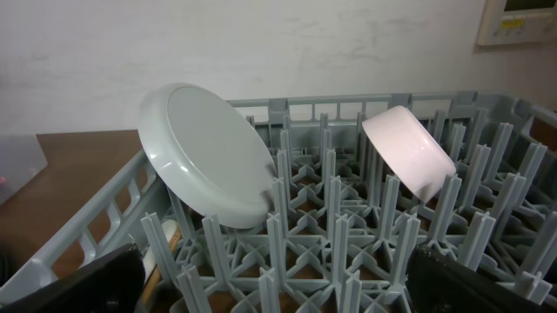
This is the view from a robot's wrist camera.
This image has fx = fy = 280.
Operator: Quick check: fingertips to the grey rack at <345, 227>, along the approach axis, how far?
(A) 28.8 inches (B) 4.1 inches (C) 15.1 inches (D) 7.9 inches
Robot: B
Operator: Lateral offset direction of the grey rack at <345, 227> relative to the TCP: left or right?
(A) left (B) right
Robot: B
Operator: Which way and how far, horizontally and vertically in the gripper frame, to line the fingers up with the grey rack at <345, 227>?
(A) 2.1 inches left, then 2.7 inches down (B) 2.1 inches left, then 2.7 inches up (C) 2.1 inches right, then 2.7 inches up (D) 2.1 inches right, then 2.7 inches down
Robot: D
